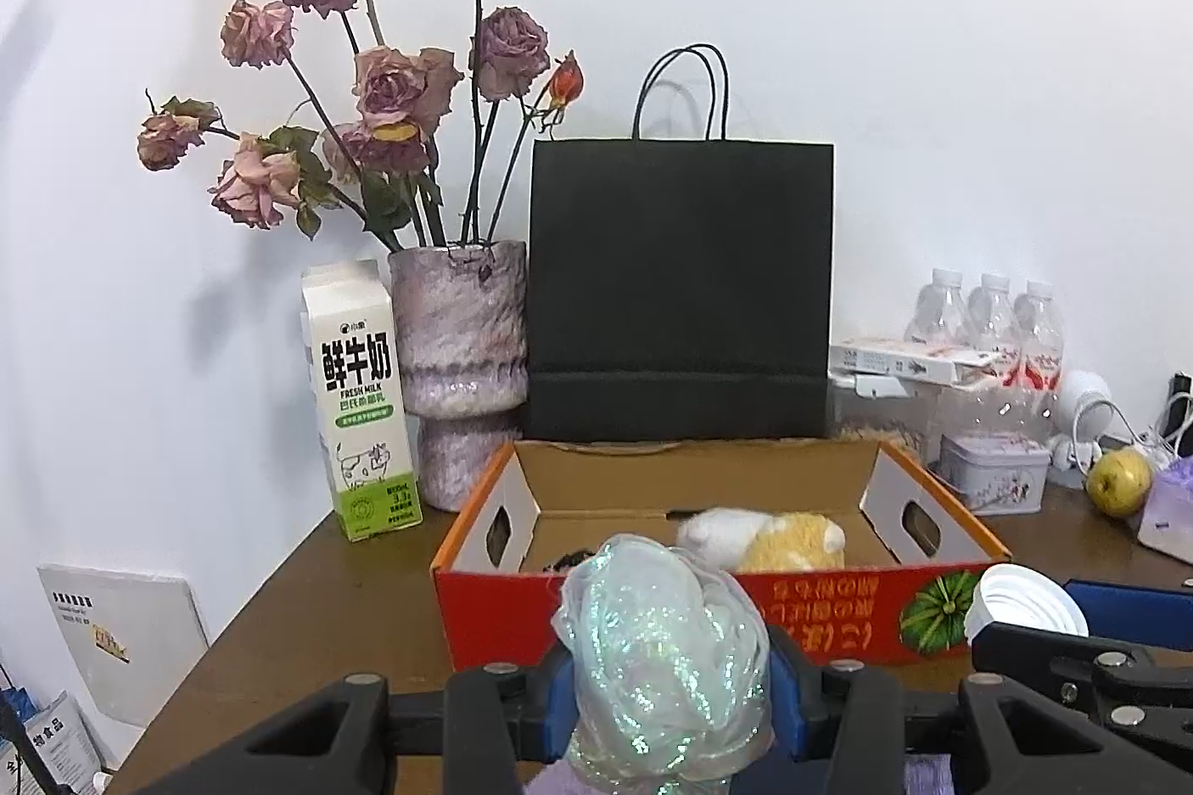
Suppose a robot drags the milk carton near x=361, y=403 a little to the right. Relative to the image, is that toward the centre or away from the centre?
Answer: Toward the centre.
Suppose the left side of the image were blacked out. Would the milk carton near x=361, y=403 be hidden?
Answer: Yes.
